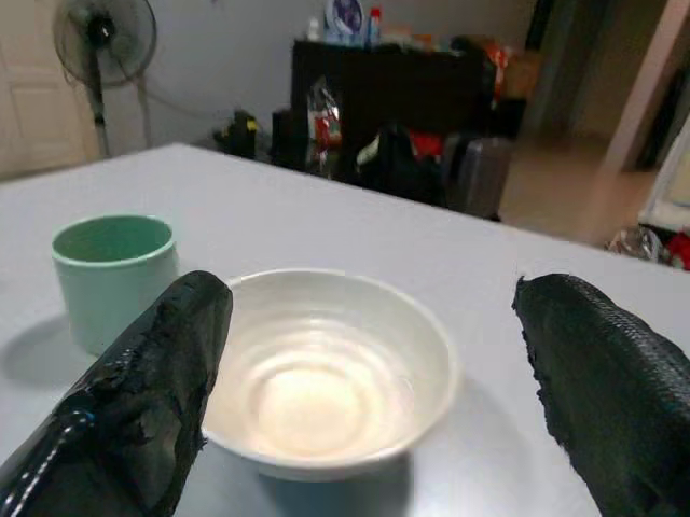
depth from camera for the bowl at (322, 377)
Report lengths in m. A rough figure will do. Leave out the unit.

0.29

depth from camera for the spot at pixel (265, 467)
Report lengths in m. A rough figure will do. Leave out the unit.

0.19

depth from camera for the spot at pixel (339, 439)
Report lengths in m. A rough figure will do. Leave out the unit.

0.26

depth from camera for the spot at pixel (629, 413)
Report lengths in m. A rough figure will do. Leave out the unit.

0.06

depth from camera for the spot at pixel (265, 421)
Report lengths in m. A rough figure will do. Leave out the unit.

0.27

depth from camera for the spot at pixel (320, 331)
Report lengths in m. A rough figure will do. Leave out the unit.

0.31

